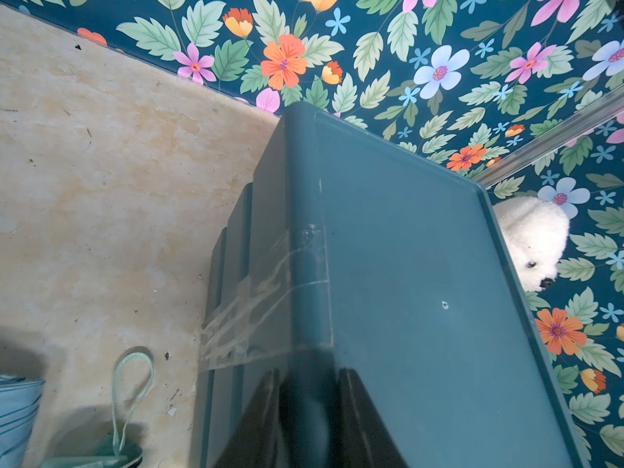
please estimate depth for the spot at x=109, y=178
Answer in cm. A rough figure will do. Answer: ~28 cm
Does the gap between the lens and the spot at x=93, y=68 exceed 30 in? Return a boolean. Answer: False
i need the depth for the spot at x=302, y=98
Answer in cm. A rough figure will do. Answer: ~46 cm
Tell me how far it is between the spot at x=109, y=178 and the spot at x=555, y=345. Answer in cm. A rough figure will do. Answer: ~85 cm
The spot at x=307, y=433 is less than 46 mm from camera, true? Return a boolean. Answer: False
